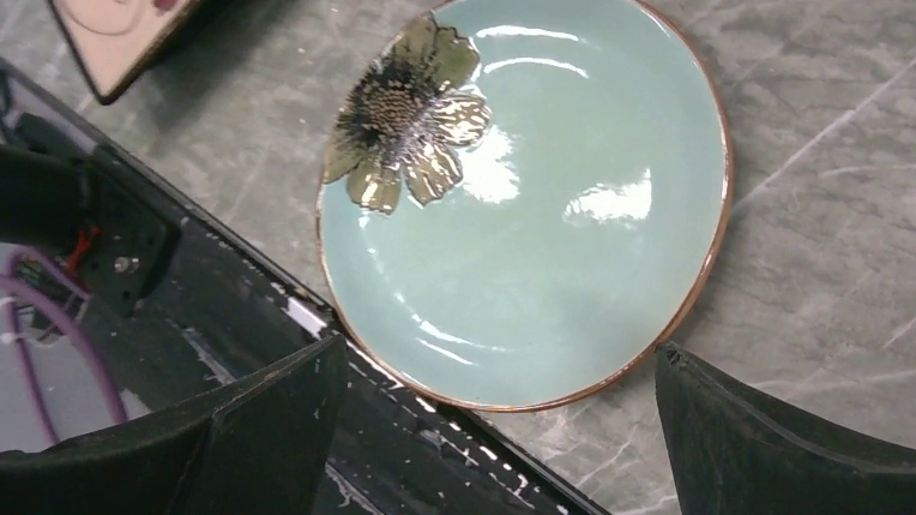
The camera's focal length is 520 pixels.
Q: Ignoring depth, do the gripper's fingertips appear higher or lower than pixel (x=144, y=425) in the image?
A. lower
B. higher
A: B.
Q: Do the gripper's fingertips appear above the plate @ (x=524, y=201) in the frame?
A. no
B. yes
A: A.
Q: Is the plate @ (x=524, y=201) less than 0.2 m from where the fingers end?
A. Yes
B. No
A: A.
